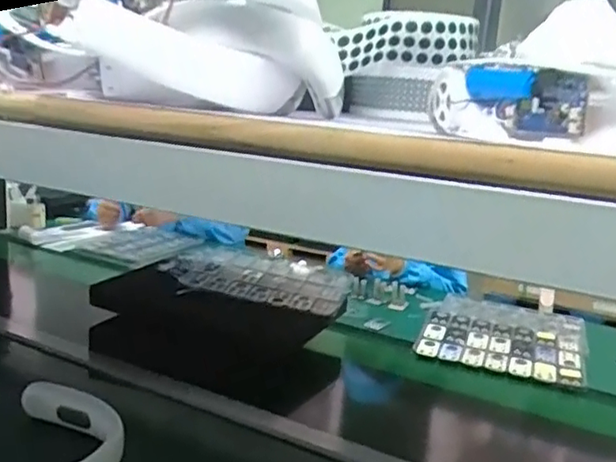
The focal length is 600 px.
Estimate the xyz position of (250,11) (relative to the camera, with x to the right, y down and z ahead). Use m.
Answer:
(-0.063, -0.240, 0.657)

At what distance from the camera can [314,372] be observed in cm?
140.9

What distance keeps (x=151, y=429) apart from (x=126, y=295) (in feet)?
0.977

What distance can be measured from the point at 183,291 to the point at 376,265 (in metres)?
0.642

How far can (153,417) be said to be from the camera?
1232 millimetres

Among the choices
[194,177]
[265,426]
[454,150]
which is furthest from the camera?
[265,426]

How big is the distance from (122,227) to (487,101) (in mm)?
1681

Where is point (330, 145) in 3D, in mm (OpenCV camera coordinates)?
(12, -44, 311)

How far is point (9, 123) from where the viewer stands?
1.383 feet

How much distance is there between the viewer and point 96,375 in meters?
1.113

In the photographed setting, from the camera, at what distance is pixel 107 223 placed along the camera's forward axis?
1945 millimetres

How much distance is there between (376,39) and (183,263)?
0.640 metres

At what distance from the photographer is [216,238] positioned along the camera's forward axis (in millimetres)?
1860

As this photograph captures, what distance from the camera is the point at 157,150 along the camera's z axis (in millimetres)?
373

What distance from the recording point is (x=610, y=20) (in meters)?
0.784

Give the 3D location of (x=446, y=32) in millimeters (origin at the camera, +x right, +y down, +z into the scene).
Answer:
(230, -331, 998)

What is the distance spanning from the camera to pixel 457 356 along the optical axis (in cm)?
124.2

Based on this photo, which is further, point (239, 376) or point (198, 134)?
point (239, 376)

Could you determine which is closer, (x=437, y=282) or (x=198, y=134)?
(x=198, y=134)

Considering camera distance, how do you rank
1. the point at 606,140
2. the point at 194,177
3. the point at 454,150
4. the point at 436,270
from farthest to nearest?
the point at 436,270 > the point at 194,177 > the point at 606,140 > the point at 454,150

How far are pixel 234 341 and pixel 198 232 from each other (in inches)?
23.54

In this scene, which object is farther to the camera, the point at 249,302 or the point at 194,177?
the point at 249,302

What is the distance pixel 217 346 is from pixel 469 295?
771 mm
